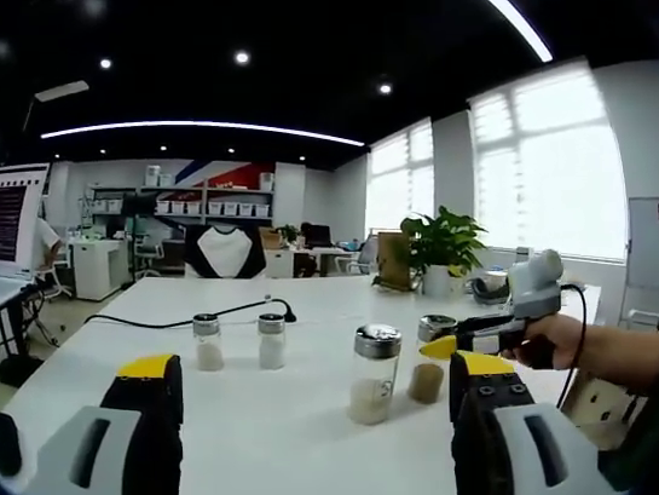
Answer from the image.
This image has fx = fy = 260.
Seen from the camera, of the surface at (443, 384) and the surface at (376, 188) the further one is the surface at (376, 188).
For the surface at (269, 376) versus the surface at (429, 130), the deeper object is the surface at (429, 130).
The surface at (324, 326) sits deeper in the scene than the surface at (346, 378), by 0.238m.
